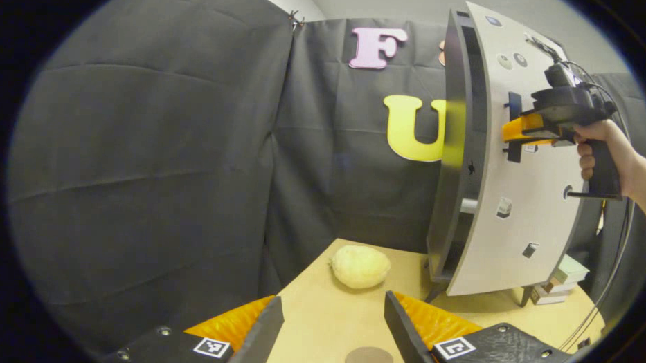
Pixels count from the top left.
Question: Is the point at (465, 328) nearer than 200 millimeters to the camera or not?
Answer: Yep.

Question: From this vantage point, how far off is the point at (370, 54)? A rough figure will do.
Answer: It's about 737 millimeters away.

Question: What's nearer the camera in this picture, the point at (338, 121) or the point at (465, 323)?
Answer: The nearer one is the point at (465, 323).

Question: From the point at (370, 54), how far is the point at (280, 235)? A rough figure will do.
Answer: That's roughly 958 millimeters.

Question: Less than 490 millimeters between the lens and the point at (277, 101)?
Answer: Nope.

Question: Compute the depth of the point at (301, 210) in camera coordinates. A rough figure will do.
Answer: Roughly 895 millimeters from the viewpoint.

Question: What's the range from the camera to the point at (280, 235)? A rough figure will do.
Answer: 950 millimeters or so.

